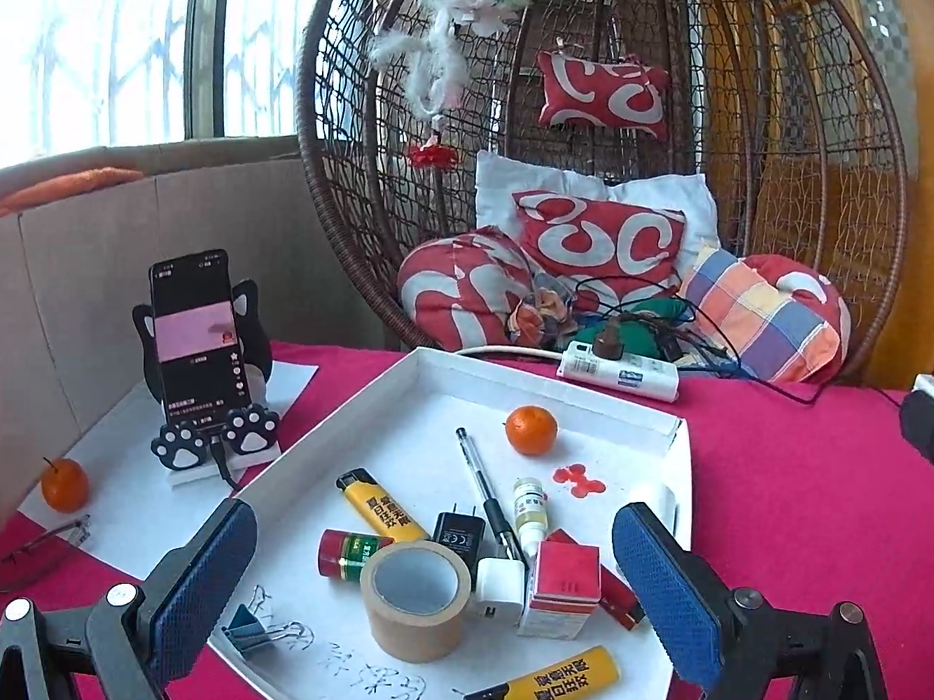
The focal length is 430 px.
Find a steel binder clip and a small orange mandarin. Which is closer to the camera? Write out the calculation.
Steel binder clip: at (250, 630), depth ≈ 18.8 cm
Small orange mandarin: at (530, 429), depth ≈ 32.5 cm
Depths: 18.8 < 32.5
Closer to the camera: steel binder clip
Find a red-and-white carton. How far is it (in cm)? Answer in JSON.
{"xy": [562, 589], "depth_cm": 18.0}
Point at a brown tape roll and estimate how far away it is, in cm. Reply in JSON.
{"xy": [414, 599], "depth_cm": 18.3}
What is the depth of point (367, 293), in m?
0.493
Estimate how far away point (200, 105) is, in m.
0.545
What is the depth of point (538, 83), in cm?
81.2
